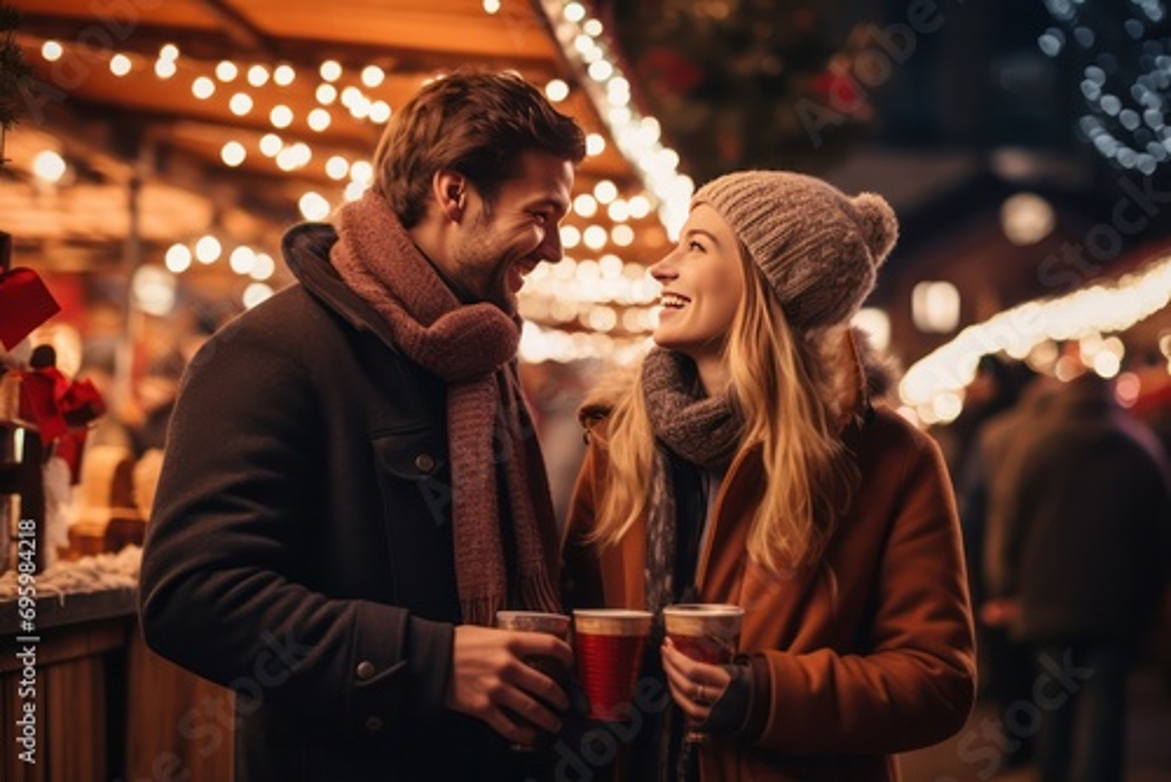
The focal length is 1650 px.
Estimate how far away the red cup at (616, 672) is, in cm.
329.9
